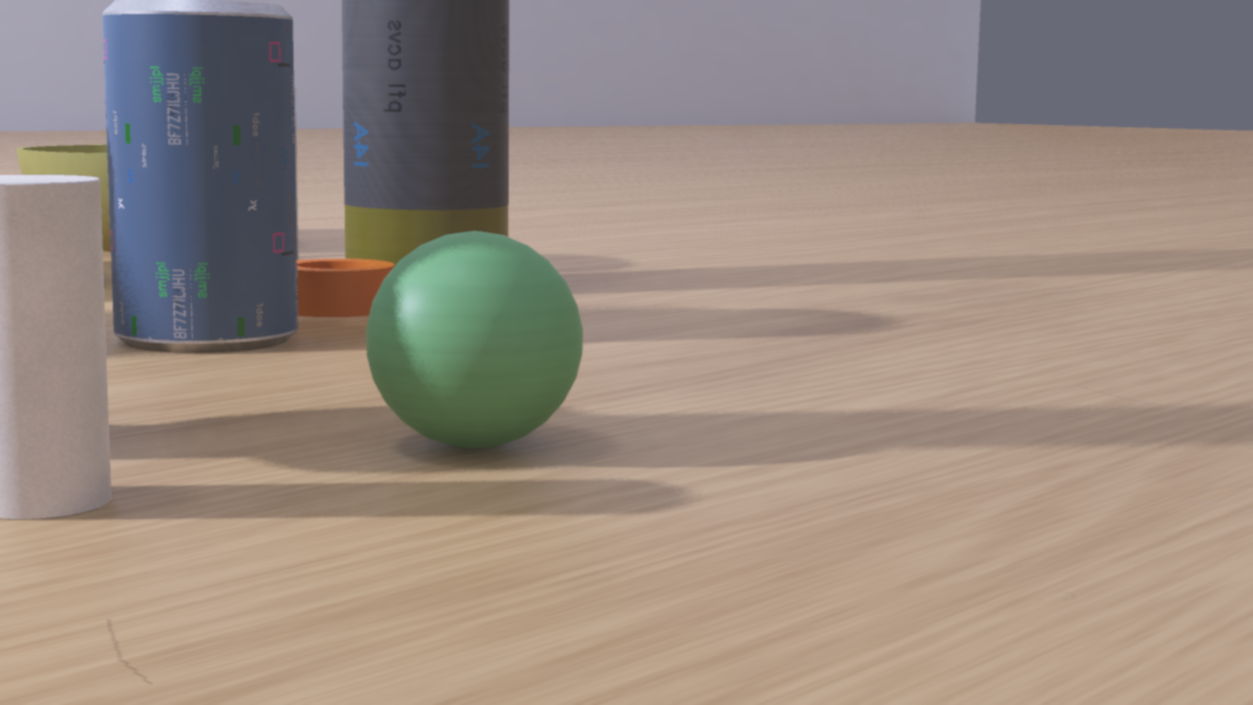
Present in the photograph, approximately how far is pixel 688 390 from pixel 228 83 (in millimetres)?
193

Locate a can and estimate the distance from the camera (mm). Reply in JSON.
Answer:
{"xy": [201, 174], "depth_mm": 565}

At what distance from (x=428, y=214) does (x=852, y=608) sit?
45.7cm

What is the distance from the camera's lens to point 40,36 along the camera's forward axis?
3.070 metres

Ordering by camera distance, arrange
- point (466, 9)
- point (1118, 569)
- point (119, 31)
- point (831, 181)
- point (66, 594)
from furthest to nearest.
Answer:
point (831, 181) → point (466, 9) → point (119, 31) → point (1118, 569) → point (66, 594)

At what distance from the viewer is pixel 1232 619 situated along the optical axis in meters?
0.300

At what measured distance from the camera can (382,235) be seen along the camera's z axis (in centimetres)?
73.2

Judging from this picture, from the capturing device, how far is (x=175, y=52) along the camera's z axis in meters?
0.558

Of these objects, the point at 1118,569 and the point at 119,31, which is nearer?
the point at 1118,569

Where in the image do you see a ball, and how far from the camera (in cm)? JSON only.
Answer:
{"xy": [474, 340], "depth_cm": 40.3}

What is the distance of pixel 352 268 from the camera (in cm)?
67.9

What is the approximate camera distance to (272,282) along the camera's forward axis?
1.922ft

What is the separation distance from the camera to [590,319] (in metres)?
0.677

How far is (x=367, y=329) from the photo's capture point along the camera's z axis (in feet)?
1.385

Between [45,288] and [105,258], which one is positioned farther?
[105,258]

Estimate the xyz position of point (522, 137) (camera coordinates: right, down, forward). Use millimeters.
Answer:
(-198, -409, 3122)

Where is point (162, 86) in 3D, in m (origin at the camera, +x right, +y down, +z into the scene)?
(-0.159, -0.091, 0.560)

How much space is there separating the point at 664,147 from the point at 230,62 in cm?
216.5

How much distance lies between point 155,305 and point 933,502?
30.8 centimetres
